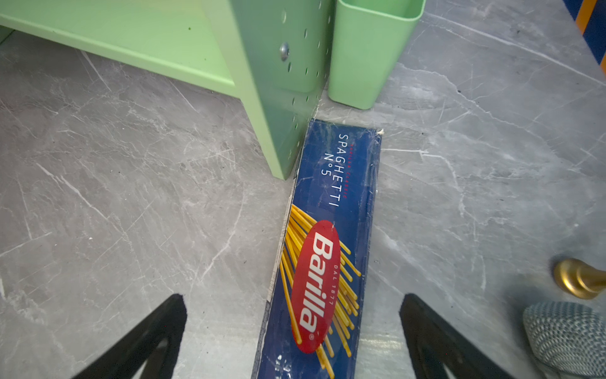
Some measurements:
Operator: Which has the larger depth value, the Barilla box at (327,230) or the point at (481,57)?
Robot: the point at (481,57)
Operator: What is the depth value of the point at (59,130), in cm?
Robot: roughly 26.4 cm
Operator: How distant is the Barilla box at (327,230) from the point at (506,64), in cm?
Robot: roughly 30.0 cm
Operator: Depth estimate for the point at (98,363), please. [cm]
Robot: roughly 6.0 cm
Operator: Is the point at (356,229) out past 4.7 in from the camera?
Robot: yep
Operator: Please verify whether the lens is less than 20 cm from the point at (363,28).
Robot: yep
